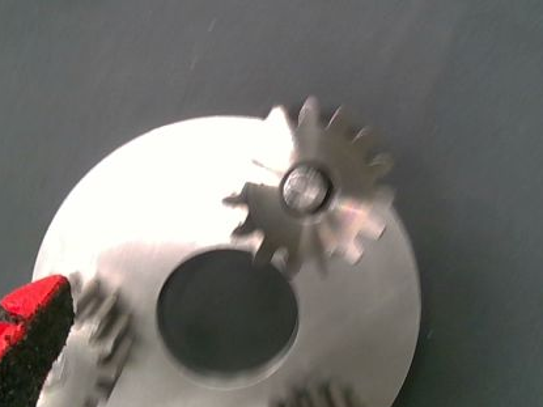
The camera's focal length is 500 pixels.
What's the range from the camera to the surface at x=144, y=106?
Its depth is about 0.169 meters.

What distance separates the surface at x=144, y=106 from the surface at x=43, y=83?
They're about 0.035 meters apart.

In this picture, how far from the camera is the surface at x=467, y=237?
Roughly 0.187 meters.

